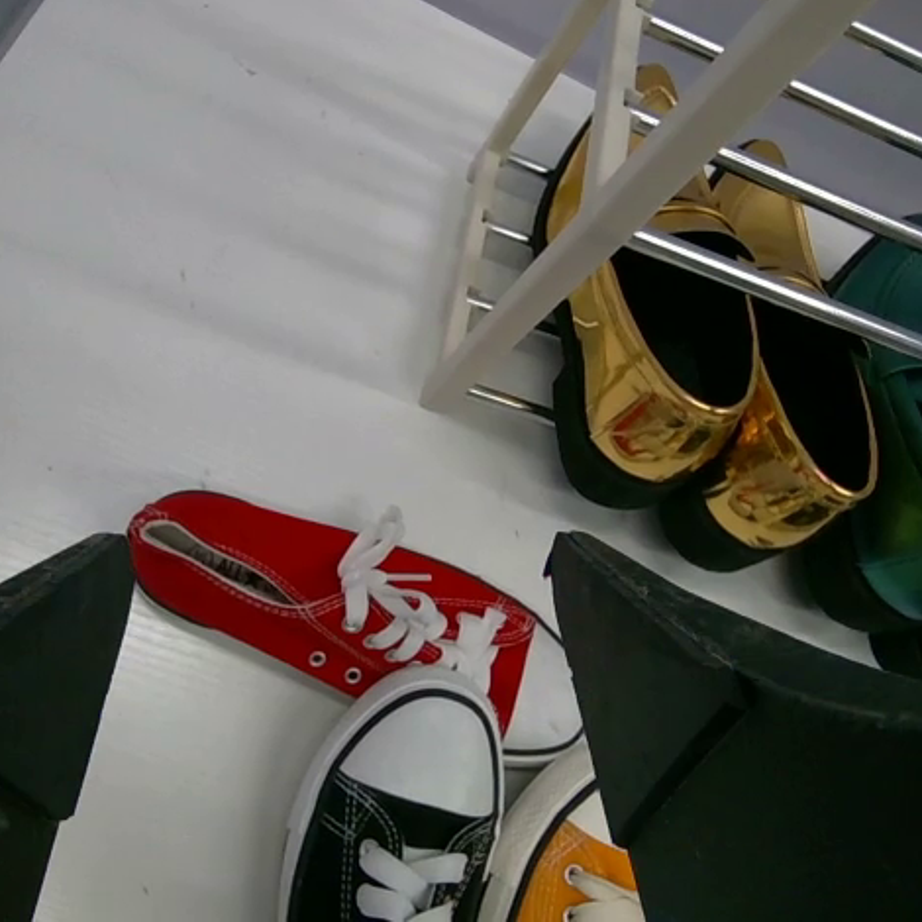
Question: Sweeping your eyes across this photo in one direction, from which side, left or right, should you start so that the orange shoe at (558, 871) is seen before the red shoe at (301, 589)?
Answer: right

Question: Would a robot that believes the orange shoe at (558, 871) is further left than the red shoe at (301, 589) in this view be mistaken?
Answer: yes

